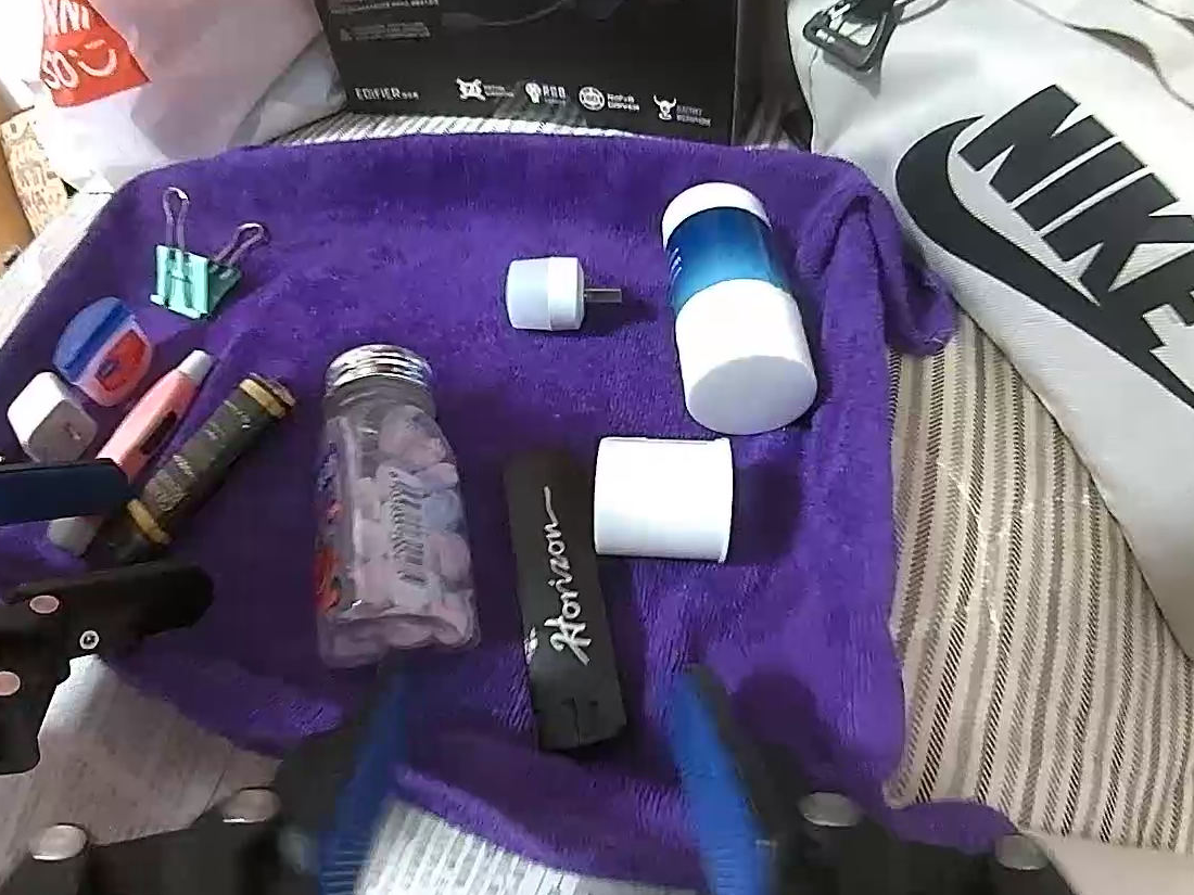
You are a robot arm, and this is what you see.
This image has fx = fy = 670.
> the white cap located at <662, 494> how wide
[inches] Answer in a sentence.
The white cap located at <662, 494> is roughly 1.2 inches across.
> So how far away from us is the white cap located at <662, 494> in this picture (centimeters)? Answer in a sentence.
The camera sees the white cap located at <662, 494> at a depth of 14.9 centimeters.
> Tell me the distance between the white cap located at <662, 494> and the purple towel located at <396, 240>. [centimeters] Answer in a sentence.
A string stretched from the white cap located at <662, 494> to the purple towel located at <396, 240> would measure 16.4 centimeters.
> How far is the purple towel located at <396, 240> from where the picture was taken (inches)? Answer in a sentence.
Measured from the camera, the purple towel located at <396, 240> is 9.6 inches away.
